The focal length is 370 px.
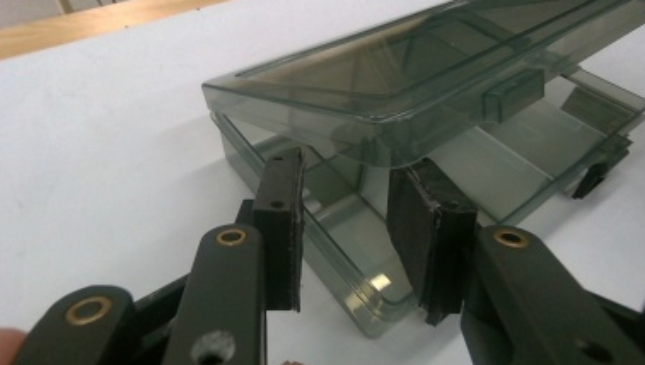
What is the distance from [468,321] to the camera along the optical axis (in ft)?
0.25

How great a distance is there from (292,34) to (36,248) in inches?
9.42

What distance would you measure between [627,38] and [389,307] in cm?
38.2

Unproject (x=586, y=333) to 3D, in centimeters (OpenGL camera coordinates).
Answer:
(3.6, -2.1, -5.2)

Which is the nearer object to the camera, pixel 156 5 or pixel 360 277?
pixel 360 277

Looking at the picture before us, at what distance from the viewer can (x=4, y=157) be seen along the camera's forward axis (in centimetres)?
20.3

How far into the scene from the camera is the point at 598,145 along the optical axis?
0.18 metres

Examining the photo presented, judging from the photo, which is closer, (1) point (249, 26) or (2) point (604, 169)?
(2) point (604, 169)

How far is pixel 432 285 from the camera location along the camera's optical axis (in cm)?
8.1

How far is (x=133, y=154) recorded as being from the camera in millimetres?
211

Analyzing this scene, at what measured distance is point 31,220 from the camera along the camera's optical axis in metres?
0.18

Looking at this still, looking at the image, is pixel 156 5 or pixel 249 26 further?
pixel 156 5

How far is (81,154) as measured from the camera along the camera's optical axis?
20.9cm

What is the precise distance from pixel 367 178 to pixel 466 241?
119 mm

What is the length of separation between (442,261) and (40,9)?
7.715 feet

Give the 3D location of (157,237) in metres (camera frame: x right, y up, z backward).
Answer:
(-0.080, -0.027, -0.178)

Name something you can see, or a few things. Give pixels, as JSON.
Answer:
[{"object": "tray", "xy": [348, 253]}, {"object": "lid", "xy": [425, 65]}]

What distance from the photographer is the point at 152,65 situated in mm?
270
